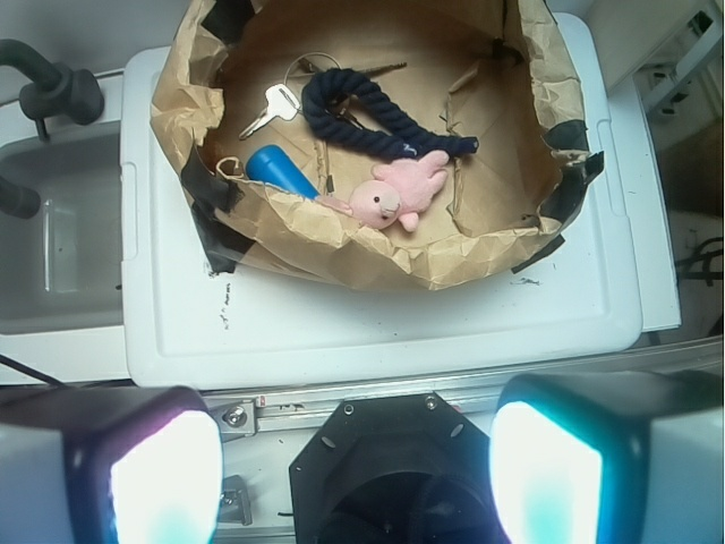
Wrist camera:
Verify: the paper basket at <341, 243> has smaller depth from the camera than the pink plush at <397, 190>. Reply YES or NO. YES
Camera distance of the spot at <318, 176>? 30.1 centimetres from the camera.
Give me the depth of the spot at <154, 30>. The camera is 31.3 centimetres from the spot at <154, 30>.
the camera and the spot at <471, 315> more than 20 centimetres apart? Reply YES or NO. YES
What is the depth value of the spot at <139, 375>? The camera is 30.4 centimetres from the spot at <139, 375>.
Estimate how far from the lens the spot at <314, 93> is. I'd say 27.5 centimetres.
